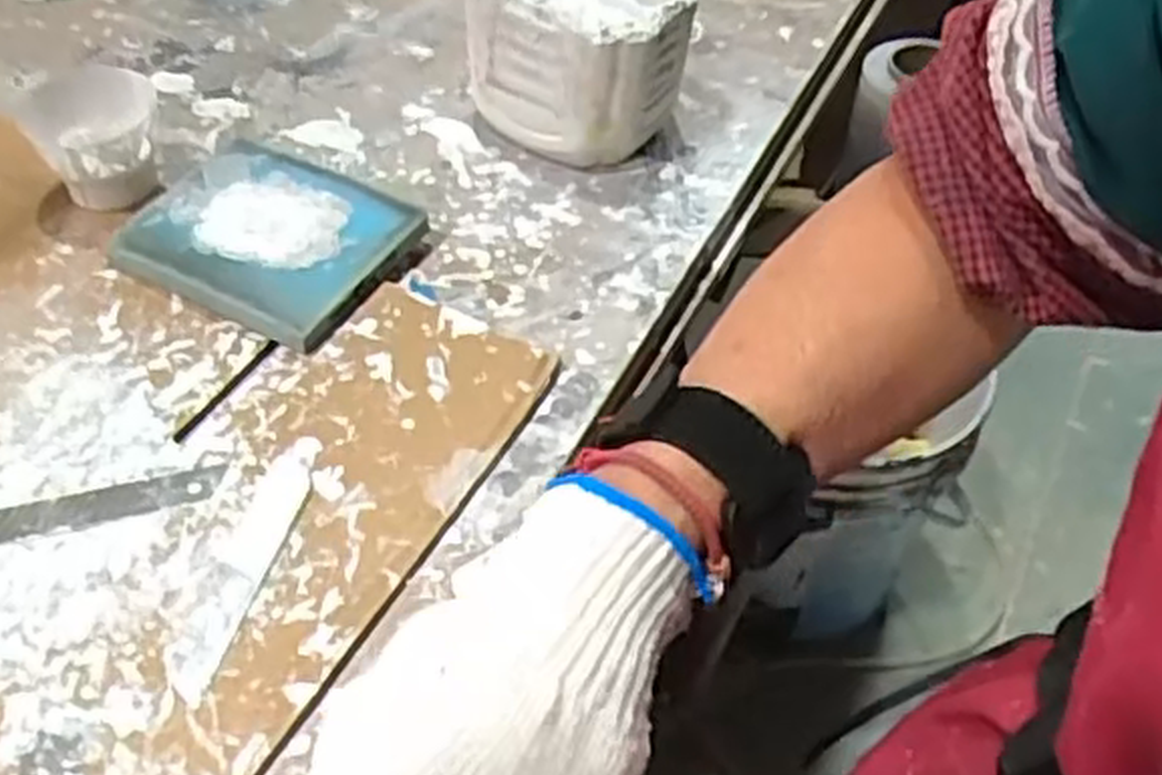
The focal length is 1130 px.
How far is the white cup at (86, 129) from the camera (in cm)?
56.5
